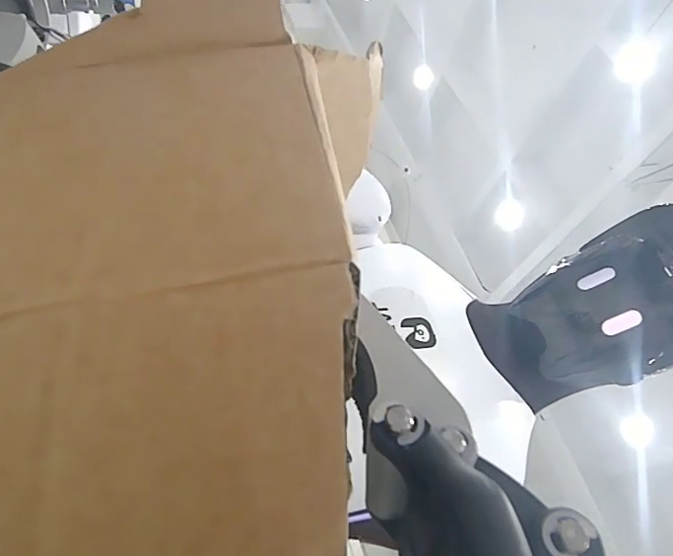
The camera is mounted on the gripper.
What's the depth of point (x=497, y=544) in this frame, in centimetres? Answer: 6.5 centimetres
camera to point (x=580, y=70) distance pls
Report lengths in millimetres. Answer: 4188 millimetres
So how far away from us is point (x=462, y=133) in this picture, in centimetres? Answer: 516.3 centimetres
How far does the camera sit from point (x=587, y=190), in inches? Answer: 171.3 inches
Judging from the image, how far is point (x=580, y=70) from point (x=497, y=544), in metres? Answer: 5.029 metres
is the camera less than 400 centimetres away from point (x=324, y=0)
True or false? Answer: False
